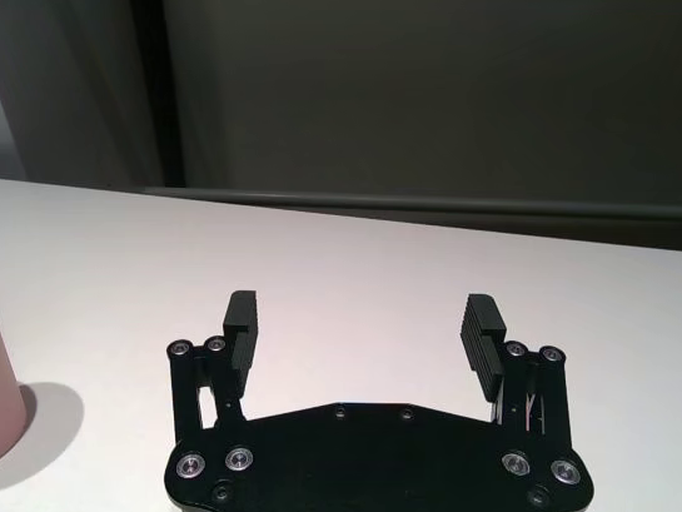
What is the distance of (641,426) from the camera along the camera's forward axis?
26.8cm

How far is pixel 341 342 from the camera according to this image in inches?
12.63

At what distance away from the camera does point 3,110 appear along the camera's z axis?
558 mm

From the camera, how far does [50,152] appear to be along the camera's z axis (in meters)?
0.645

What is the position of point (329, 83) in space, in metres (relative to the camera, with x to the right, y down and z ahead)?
(-0.020, -0.301, 0.851)

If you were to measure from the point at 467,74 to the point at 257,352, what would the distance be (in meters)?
0.681

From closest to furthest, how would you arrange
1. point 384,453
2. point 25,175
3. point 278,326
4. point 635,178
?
1. point 384,453
2. point 278,326
3. point 25,175
4. point 635,178

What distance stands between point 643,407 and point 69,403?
32.2cm

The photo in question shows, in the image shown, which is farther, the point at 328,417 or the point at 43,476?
the point at 43,476

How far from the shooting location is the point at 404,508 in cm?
9.5

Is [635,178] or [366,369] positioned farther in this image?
[635,178]

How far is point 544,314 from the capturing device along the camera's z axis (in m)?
0.348

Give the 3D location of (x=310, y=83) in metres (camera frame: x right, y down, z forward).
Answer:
(-0.053, -0.302, 0.854)

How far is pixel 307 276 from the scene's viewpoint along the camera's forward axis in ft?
1.264

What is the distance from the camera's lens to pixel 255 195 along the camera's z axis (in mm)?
790

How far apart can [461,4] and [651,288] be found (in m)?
0.576

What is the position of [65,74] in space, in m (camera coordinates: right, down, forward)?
(-0.384, -0.253, 0.666)

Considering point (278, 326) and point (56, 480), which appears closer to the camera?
point (56, 480)

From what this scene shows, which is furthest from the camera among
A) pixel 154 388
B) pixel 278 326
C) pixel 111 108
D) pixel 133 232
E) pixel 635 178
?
pixel 635 178

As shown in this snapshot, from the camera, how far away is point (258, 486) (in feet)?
0.324

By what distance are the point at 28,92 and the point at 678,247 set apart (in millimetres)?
1092

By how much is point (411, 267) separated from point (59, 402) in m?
0.259
